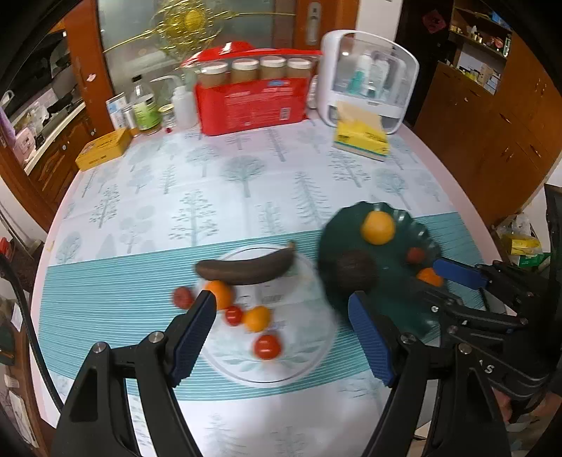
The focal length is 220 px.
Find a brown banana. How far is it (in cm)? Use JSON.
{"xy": [258, 270], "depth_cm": 27.6}
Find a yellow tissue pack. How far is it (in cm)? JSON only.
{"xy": [360, 134], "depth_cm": 43.7}
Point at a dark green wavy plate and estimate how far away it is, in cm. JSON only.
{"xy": [391, 295], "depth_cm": 28.6}
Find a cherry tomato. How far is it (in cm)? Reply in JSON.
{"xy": [266, 346], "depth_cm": 23.0}
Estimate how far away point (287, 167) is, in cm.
43.1
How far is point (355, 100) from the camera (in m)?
0.443
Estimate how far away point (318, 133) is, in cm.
51.8
